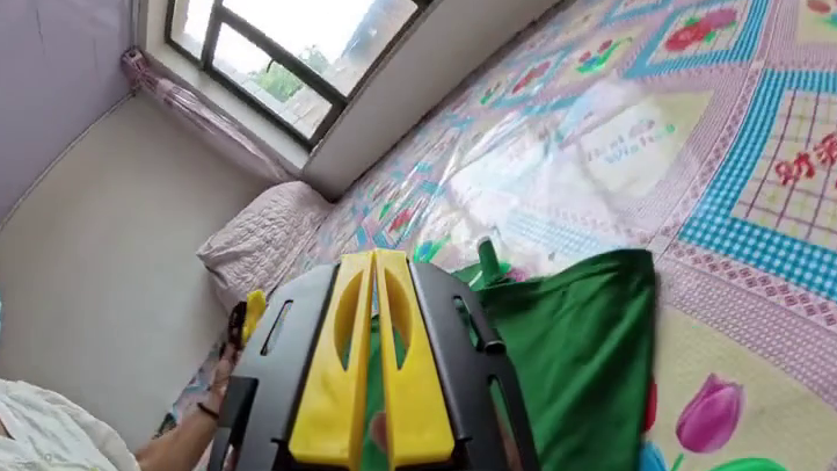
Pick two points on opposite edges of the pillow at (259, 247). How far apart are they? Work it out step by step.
Actual size ≈ 117.2 cm
Endpoints: (214, 286), (320, 196)
Apparent size = √((320 − 214)² + (286 − 196)²) = 139 px
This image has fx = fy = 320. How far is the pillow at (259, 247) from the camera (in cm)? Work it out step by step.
Depth = focal length × actual size / apparent size = 320 × 117.2 / 139 = 269.8 cm
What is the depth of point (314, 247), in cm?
214.1
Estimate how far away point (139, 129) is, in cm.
254.6
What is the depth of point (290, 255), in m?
2.55
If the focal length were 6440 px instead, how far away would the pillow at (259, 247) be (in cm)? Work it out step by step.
Depth = focal length × actual size / apparent size = 6440 × 117.2 / 139 = 5430.0 cm
